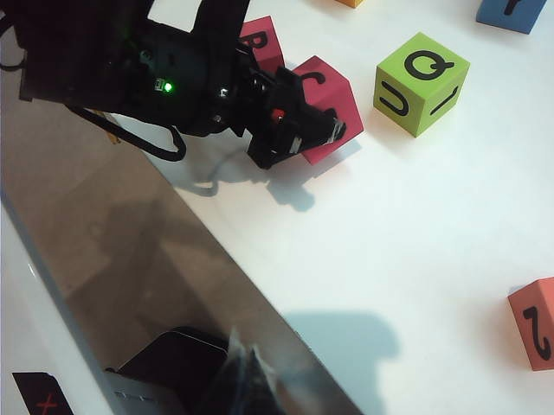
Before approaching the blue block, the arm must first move 21.6 cm right and 4.3 cm up.
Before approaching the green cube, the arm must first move 11.1 cm right and 0.5 cm up.
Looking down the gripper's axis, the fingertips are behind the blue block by 34.3 cm.
